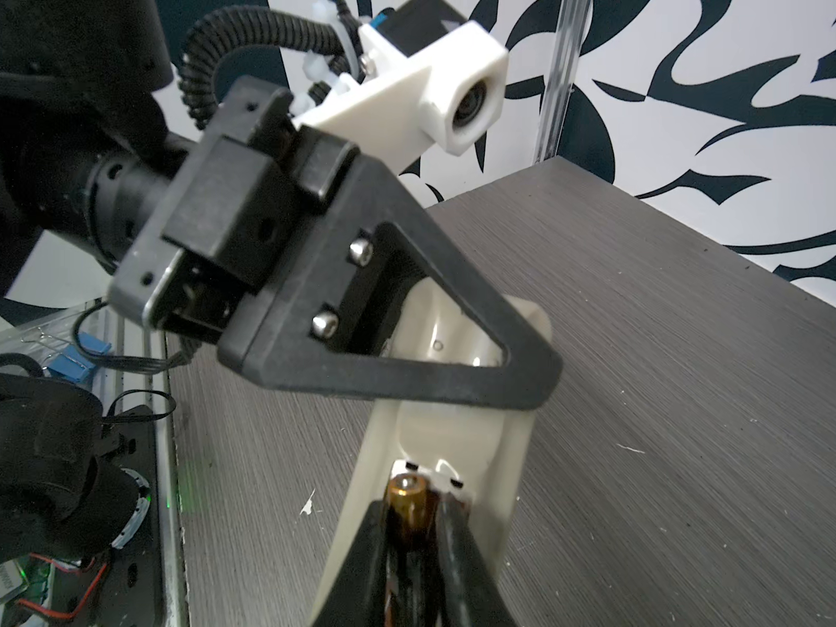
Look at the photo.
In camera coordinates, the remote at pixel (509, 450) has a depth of 10.0cm.
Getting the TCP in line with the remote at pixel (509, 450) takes 2.8cm to the right and 1.0cm up.
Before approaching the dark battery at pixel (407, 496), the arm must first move 0.1cm to the left and 1.0cm up.
